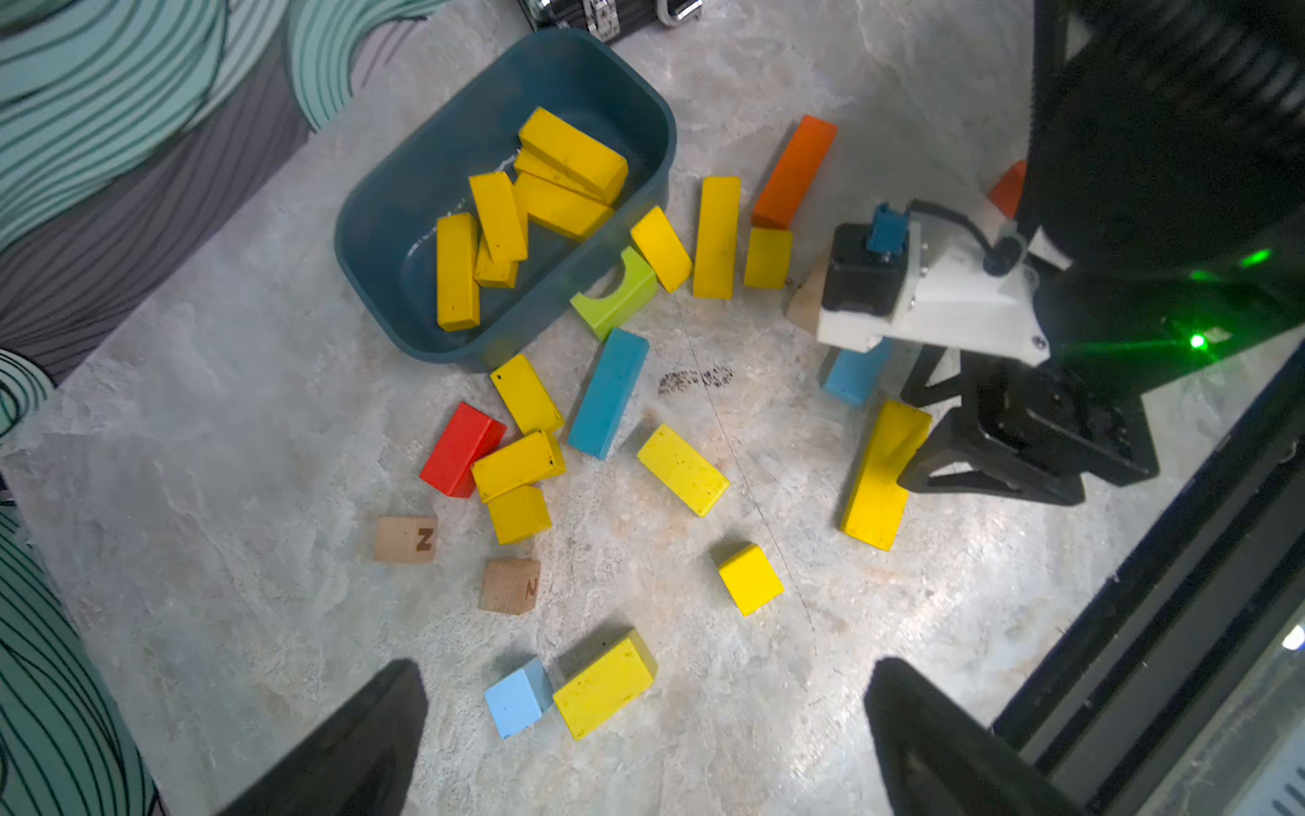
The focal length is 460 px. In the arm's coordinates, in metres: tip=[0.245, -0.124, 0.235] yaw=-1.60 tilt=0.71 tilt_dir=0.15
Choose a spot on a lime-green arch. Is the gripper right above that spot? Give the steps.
Lime-green arch: at (614, 293)
Spot straight below the gripper: (694, 568)
Error right in the picture ≈ -0.051 m
Error up in the picture ≈ 0.179 m
Picture right, in the arm's axes = (cos(yaw), sin(yaw)) = (cos(-1.60), sin(-1.60)) = (-0.029, -1.000)
Picture up, in the arm's axes = (-sin(yaw), cos(yaw)) = (1.000, -0.029)
Move = error right · picture right + error up · picture up = -0.051 · (-0.029, -1.000) + 0.179 · (1.000, -0.029) = (0.180, 0.046) m
Target = tip + move = (0.245, -0.124) + (0.180, 0.046) = (0.425, -0.078) m
Distance to move = √(0.180² + 0.046²) = 0.186 m
Lined up (within 0.02 m)? 0.186 ≥ 0.02, so no
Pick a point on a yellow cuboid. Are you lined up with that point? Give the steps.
Yellow cuboid: at (603, 683)
Spot straight below the gripper: (694, 568)
Error right in the picture ≈ -0.055 m
Error up in the picture ≈ -0.060 m
Picture right, in the arm's axes = (cos(yaw), sin(yaw)) = (cos(-1.60), sin(-1.60)) = (-0.029, -1.000)
Picture up, in the arm's axes = (-sin(yaw), cos(yaw)) = (1.000, -0.029)
Move = error right · picture right + error up · picture up = -0.055 · (-0.029, -1.000) + (-0.060) · (1.000, -0.029) = (-0.058, 0.057) m
Target = tip + move = (0.245, -0.124) + (-0.058, 0.057) = (0.187, -0.067) m
Distance to move = √((-0.058)² + 0.057²) = 0.081 m
Lined up (within 0.02 m)? 0.081 ≥ 0.02, so no
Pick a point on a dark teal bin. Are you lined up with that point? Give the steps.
Dark teal bin: at (367, 233)
Spot straight below the gripper: (694, 568)
Error right in the picture ≈ -0.238 m
Error up in the picture ≈ 0.229 m
Picture right, in the arm's axes = (cos(yaw), sin(yaw)) = (cos(-1.60), sin(-1.60)) = (-0.029, -1.000)
Picture up, in the arm's axes = (-sin(yaw), cos(yaw)) = (1.000, -0.029)
Move = error right · picture right + error up · picture up = -0.238 · (-0.029, -1.000) + 0.229 · (1.000, -0.029) = (0.236, 0.231) m
Target = tip + move = (0.245, -0.124) + (0.236, 0.231) = (0.481, 0.107) m
Distance to move = √(0.236² + 0.231²) = 0.330 m
Lined up (within 0.02 m)? 0.330 ≥ 0.02, so no
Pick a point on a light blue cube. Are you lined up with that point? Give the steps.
Light blue cube: at (520, 695)
Spot straight below the gripper: (694, 568)
Error right in the picture ≈ -0.107 m
Error up in the picture ≈ -0.069 m
Picture right, in the arm's axes = (cos(yaw), sin(yaw)) = (cos(-1.60), sin(-1.60)) = (-0.029, -1.000)
Picture up, in the arm's axes = (-sin(yaw), cos(yaw)) = (1.000, -0.029)
Move = error right · picture right + error up · picture up = -0.107 · (-0.029, -1.000) + (-0.069) · (1.000, -0.029) = (-0.066, 0.109) m
Target = tip + move = (0.245, -0.124) + (-0.066, 0.109) = (0.179, -0.015) m
Distance to move = √((-0.066)² + 0.109²) = 0.127 m
Lined up (within 0.02 m)? 0.127 ≥ 0.02, so no
